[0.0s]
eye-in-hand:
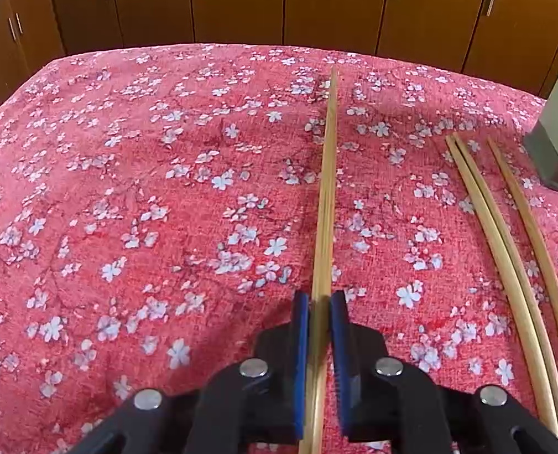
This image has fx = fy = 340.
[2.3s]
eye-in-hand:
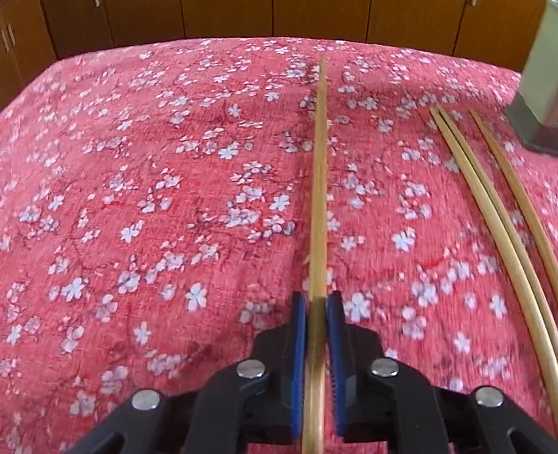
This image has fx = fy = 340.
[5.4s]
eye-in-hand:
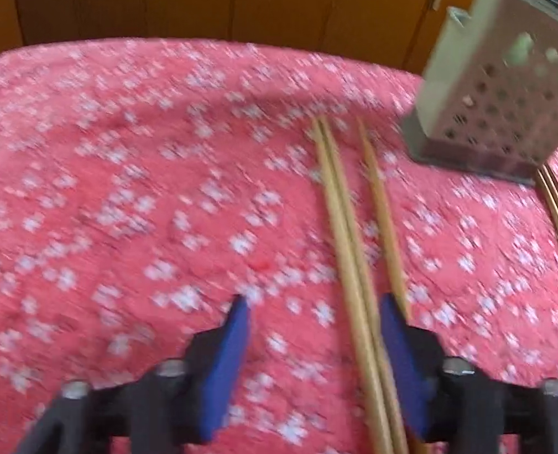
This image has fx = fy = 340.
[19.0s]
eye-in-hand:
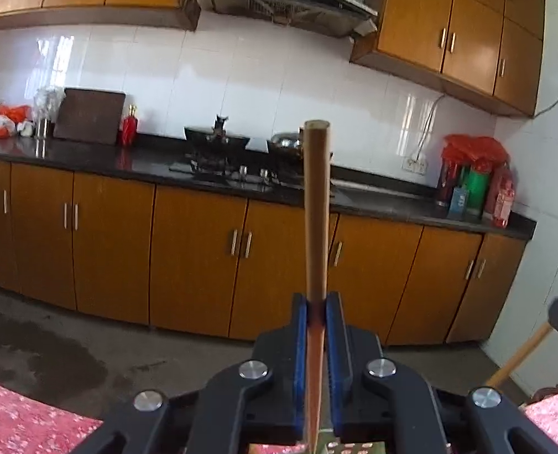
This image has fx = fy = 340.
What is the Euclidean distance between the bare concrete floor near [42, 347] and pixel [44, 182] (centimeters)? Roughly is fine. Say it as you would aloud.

seventy-one centimetres

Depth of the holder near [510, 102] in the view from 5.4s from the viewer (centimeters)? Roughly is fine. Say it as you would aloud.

eighteen centimetres

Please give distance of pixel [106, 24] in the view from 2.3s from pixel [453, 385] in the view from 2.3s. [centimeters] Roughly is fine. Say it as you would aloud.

one hundred sixty-nine centimetres

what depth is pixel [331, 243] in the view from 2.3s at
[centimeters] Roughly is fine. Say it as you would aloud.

fifteen centimetres

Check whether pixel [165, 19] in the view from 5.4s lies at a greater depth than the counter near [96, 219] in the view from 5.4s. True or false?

true

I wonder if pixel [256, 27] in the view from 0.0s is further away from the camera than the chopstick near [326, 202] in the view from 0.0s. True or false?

true

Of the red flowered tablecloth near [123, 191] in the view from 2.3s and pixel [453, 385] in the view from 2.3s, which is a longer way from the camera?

the red flowered tablecloth near [123, 191] in the view from 2.3s

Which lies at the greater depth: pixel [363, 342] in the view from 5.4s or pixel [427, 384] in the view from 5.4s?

pixel [363, 342] in the view from 5.4s

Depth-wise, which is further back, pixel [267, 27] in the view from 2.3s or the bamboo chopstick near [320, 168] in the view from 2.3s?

pixel [267, 27] in the view from 2.3s

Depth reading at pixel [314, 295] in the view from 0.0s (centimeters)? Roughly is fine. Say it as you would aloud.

thirteen centimetres

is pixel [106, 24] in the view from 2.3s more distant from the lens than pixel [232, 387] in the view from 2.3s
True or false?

true

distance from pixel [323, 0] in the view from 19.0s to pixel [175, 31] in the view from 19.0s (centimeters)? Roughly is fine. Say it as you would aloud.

eighty-five centimetres

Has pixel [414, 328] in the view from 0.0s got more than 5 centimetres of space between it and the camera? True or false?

true

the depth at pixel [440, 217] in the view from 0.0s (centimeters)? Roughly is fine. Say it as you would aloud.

sixteen centimetres

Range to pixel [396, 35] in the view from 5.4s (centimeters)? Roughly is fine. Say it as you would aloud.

one hundred seventeen centimetres

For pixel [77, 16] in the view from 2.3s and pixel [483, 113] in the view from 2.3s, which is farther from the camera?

pixel [77, 16] in the view from 2.3s

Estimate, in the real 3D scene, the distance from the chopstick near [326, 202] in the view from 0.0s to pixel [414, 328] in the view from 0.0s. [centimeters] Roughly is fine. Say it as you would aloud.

seven centimetres

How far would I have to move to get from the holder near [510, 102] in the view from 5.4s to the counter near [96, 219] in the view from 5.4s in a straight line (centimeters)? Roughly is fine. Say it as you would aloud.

twenty-seven centimetres

